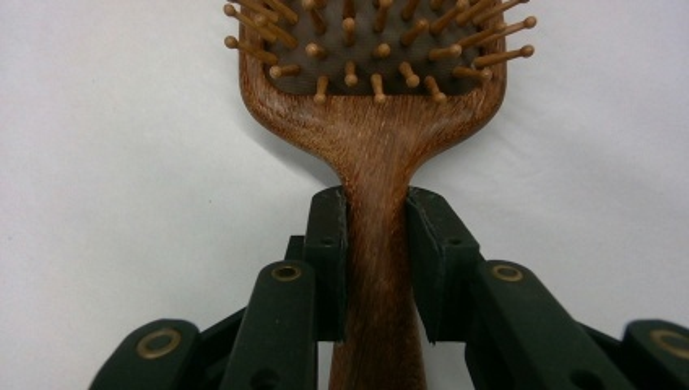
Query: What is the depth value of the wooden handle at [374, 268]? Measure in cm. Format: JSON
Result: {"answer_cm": 8.8}
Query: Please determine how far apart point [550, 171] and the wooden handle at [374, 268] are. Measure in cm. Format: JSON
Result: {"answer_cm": 7.5}
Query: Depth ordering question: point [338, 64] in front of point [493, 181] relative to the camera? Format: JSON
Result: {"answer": true}
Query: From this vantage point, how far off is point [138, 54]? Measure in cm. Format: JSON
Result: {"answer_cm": 12.6}
